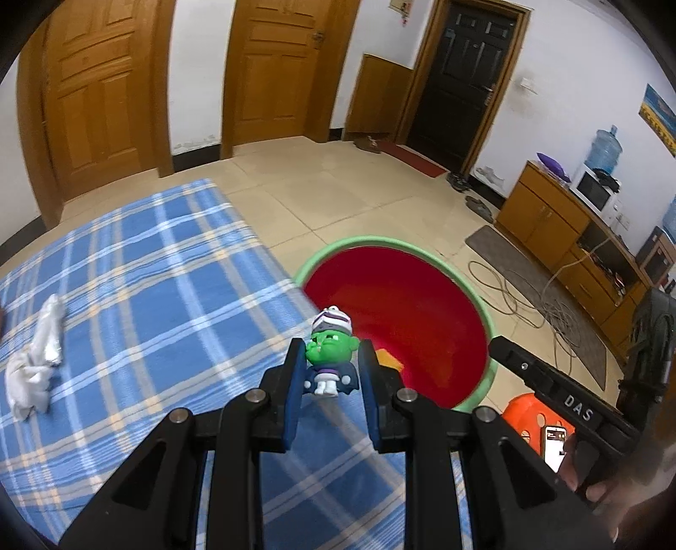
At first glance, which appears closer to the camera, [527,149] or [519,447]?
[519,447]

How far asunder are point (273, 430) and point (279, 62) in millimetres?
2190

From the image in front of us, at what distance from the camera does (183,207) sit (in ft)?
0.96

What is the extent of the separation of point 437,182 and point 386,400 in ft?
7.51

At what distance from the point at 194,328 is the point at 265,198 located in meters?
1.25

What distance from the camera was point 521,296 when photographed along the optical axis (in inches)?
47.34

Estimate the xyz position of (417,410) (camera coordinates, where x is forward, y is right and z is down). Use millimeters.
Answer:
(68, 25, 39)

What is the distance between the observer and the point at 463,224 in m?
1.58

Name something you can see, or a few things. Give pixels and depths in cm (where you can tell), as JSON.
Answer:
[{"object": "crumpled white tissue", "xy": [36, 364]}, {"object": "blue plaid tablecloth", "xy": [148, 296], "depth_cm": 19.7}, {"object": "red bin", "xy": [406, 313], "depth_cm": 41.0}]

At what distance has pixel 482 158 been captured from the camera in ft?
6.34

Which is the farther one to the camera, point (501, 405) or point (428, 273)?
point (501, 405)

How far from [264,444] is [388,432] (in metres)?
0.04

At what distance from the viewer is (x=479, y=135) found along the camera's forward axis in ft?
6.01

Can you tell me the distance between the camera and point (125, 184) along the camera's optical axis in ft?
3.95

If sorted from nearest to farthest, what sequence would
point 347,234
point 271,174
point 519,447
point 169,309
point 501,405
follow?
point 519,447 < point 169,309 < point 501,405 < point 347,234 < point 271,174

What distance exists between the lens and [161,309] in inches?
7.63

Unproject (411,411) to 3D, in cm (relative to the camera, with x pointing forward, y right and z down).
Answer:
(6.7, 2.2, 3.9)

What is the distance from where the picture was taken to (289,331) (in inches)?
8.25
